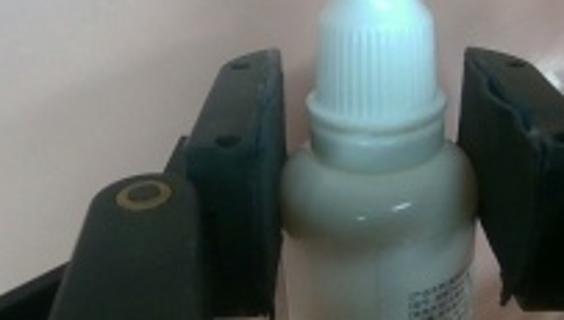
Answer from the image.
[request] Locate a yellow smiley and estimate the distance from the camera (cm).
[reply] This image doesn't seem to have a yellow smiley in it.
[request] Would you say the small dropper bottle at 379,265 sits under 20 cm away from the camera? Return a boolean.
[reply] true
